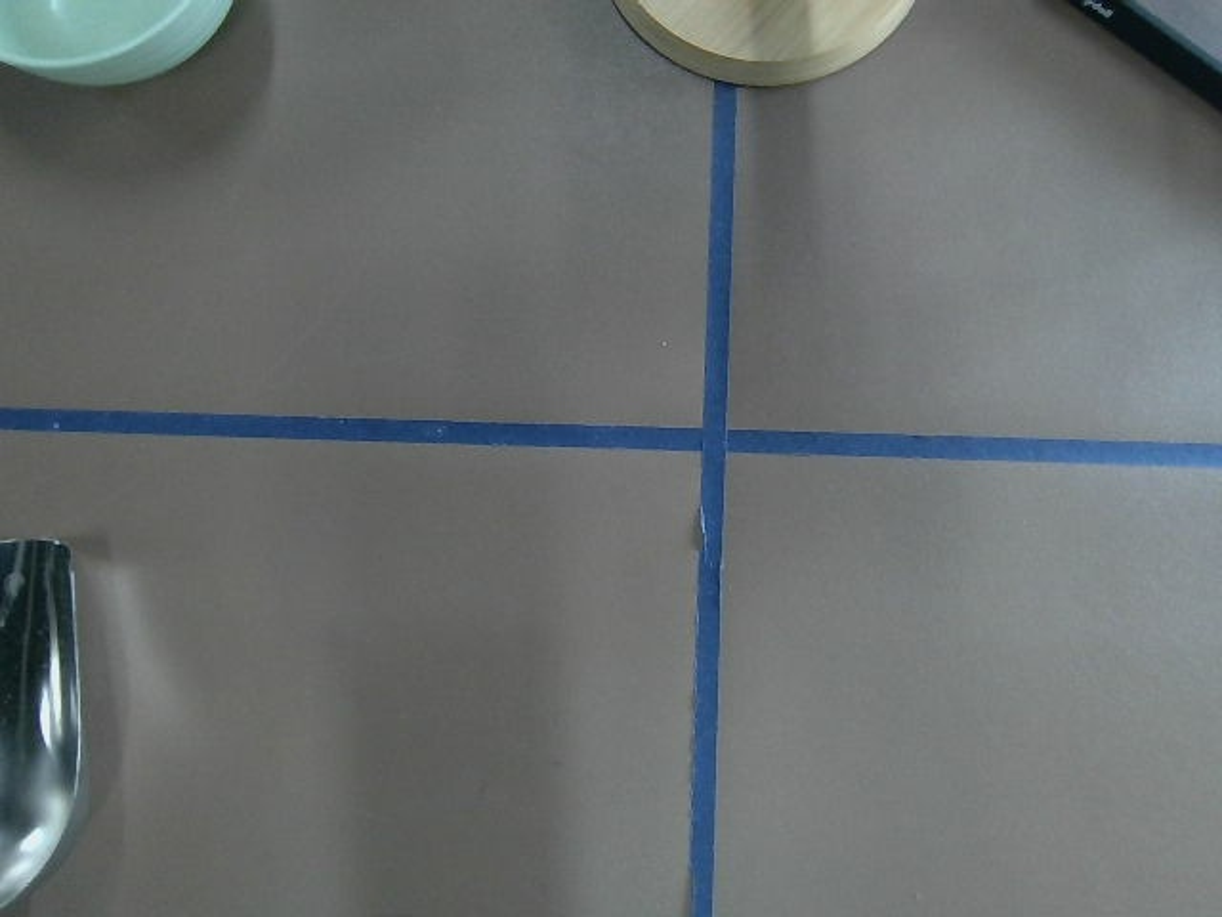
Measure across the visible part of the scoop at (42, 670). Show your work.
Actual span ≈ 13.6 cm
Edge pixels: (42, 541), (42, 875)
Apparent span = 875 - 541 = 334 px
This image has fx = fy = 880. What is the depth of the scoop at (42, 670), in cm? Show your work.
Depth = focal length · actual span / apparent span = 880 · 13.6 / 334 = 35.8 cm
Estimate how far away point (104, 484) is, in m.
0.386
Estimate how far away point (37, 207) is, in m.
0.395
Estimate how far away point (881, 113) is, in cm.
38.9
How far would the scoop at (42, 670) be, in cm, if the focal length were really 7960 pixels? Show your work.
Depth = focal length · actual span / apparent span = 7960 · 13.6 / 334 = 324.1 cm
